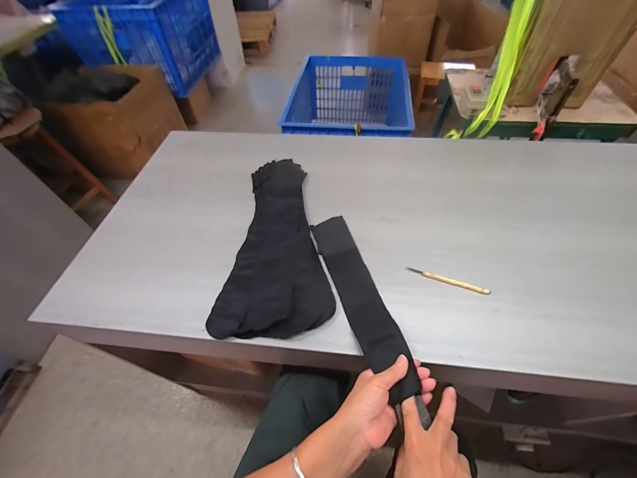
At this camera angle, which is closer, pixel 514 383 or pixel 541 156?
pixel 514 383

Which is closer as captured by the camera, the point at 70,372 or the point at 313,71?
the point at 70,372

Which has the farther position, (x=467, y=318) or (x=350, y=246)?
(x=350, y=246)

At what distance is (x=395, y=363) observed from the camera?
40.2cm

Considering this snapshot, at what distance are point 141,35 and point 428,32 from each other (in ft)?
5.58

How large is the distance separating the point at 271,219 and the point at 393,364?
1.141ft

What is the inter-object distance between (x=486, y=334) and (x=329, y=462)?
0.31m

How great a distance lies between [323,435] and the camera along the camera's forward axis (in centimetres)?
33.9

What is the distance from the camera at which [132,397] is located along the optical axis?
1.09 metres

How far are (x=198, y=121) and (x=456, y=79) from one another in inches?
75.04

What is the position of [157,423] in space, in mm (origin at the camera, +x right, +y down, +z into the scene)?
(-582, 670, 1009)

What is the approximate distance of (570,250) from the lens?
1.827ft

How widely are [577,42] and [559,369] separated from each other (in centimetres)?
78.8

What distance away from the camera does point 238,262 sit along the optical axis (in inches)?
21.33

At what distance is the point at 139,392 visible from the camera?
1.09 m

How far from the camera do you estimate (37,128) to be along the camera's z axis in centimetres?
120.3

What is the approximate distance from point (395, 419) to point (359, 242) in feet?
1.01

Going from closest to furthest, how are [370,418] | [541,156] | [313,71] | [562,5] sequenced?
1. [370,418]
2. [562,5]
3. [541,156]
4. [313,71]

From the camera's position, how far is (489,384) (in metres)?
0.49

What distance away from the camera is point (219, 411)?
102.5 centimetres

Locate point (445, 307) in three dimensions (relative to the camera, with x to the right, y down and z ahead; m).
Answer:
(0.219, 0.117, 0.479)

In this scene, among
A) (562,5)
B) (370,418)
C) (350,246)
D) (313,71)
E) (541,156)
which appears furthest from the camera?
(313,71)

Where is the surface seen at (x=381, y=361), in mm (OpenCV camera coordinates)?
(94, 181, 414)
